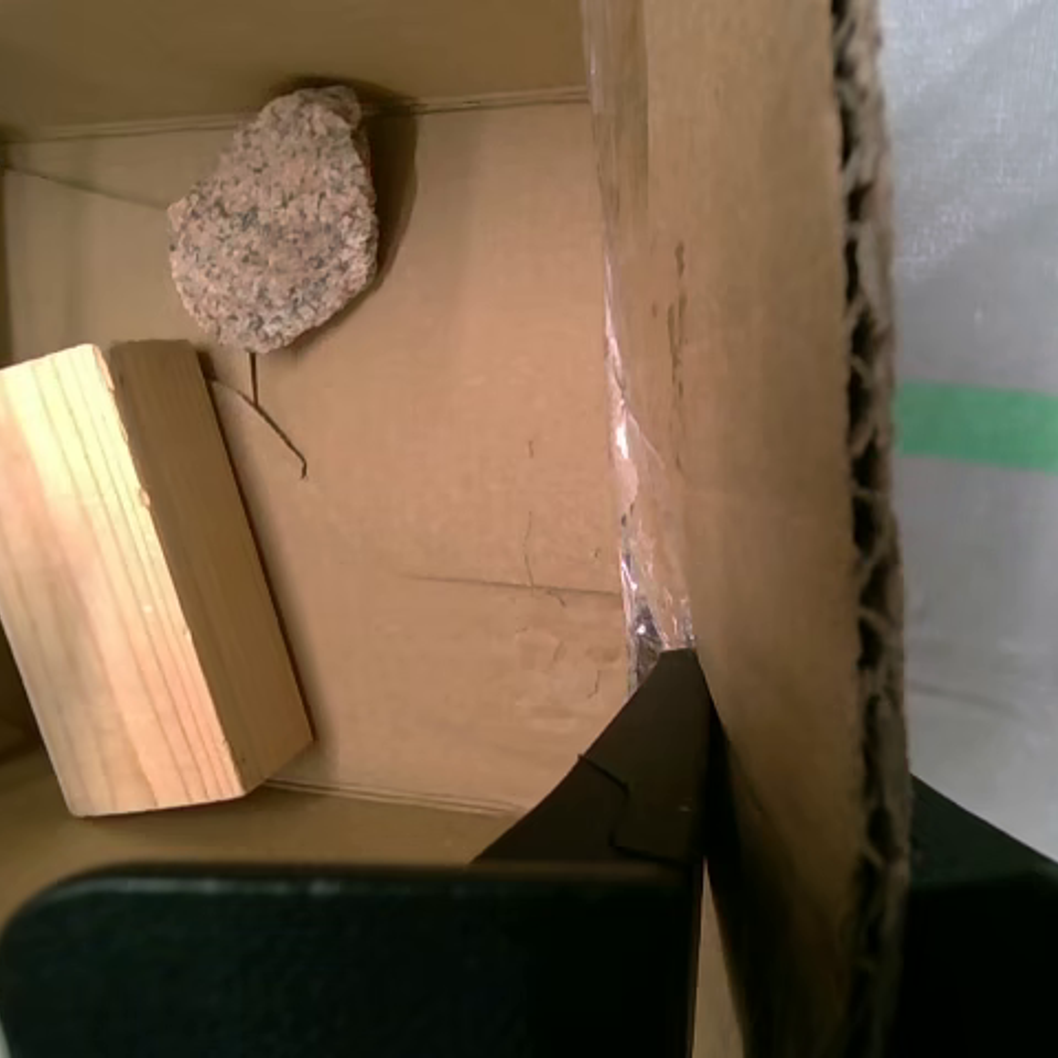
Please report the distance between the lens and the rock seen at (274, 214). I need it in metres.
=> 0.21
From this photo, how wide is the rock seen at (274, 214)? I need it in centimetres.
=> 5
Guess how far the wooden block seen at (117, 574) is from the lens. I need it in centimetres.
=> 22
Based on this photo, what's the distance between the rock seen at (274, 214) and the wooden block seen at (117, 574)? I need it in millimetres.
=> 98
